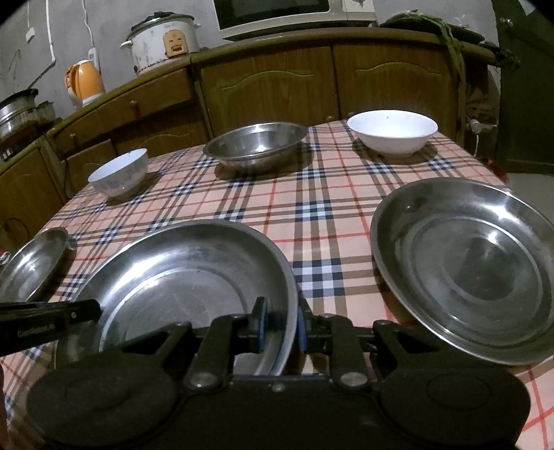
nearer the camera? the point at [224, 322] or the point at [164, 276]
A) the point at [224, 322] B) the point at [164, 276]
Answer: A
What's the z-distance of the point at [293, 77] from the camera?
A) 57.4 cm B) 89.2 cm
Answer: A
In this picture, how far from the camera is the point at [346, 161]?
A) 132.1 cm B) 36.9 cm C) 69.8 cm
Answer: B
